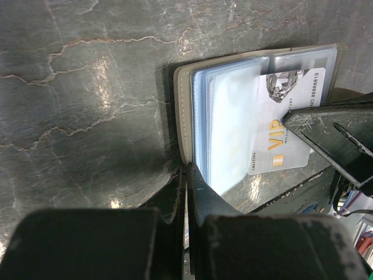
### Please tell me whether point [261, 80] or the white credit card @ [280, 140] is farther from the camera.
The white credit card @ [280, 140] sits farther back.

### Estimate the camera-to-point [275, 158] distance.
I'd say 0.194 metres.

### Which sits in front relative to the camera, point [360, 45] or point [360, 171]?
Point [360, 171].

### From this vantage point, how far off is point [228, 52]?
0.145 metres, roughly.

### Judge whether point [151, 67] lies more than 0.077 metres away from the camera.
yes

